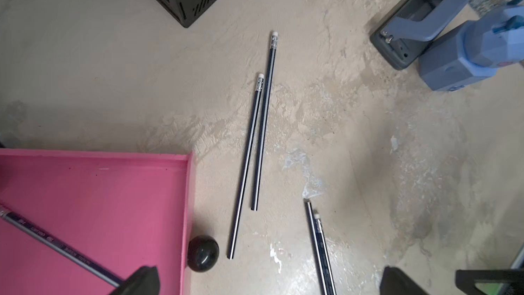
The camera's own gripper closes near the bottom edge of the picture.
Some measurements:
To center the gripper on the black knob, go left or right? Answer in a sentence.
With the gripper as reference, the black knob sits to the left.
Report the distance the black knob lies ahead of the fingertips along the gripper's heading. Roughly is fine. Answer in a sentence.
The forward distance from the fingertips along the approach axis to the black knob is 9 cm.
